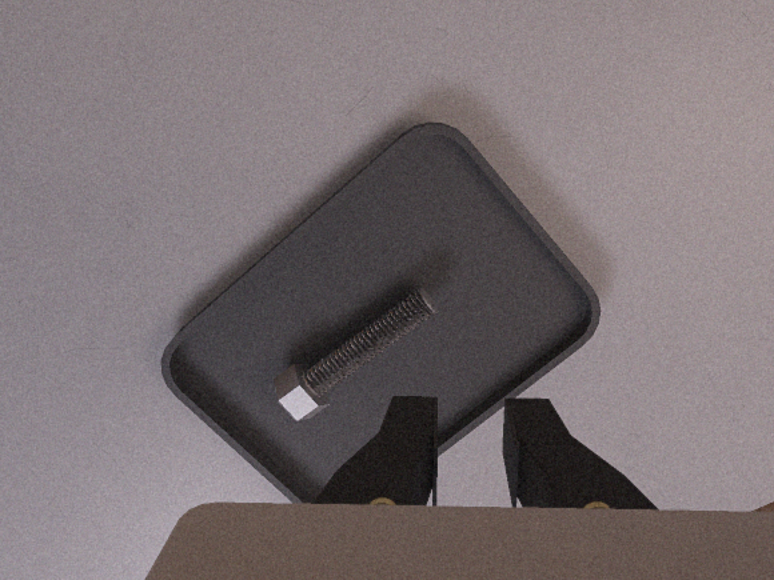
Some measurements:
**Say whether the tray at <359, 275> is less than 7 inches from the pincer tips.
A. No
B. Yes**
B

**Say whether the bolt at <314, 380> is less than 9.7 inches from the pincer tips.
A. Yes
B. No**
A

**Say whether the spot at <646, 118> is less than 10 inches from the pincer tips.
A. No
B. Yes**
B

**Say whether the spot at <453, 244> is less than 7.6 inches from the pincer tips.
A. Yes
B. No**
A

